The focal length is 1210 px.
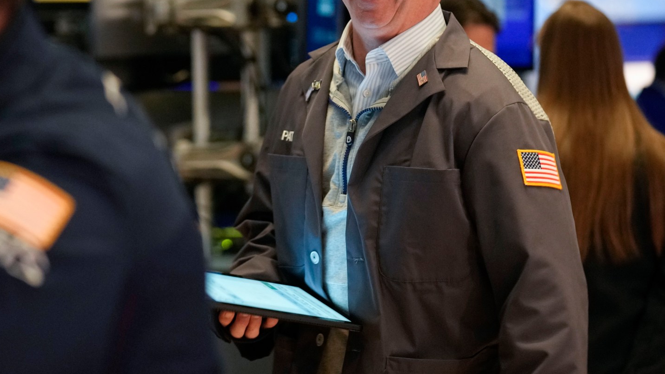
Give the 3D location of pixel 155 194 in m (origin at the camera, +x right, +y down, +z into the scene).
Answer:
(-0.15, 0.01, 1.00)

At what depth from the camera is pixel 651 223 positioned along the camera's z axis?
9.76 feet

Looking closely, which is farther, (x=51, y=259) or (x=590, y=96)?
(x=590, y=96)

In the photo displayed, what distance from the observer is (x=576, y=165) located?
2.91 metres

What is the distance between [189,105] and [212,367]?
4378 mm

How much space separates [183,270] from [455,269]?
3.46 ft

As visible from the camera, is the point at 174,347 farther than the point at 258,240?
No

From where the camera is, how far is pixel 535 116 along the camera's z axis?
2.12m

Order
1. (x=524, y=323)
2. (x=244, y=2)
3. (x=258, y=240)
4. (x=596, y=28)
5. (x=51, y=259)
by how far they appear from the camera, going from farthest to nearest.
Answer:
(x=244, y=2)
(x=596, y=28)
(x=258, y=240)
(x=524, y=323)
(x=51, y=259)

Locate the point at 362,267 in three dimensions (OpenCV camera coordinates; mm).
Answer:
(49, 135, 2049)

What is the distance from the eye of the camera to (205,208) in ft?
15.1

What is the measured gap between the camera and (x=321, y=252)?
213cm

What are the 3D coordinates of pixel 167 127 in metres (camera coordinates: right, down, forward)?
(-0.74, -0.27, 5.37)

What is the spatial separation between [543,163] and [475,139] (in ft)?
0.41

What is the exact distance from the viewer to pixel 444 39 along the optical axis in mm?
2155

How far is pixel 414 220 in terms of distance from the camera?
2.03 m

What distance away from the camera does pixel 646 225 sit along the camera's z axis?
9.77 ft

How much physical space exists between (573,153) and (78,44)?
3442 mm

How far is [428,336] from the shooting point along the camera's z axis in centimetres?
202

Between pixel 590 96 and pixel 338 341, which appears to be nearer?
pixel 338 341

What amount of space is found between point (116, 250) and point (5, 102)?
0.61 feet

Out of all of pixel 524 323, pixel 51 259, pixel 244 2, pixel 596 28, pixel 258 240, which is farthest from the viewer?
pixel 244 2

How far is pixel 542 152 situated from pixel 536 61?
397cm
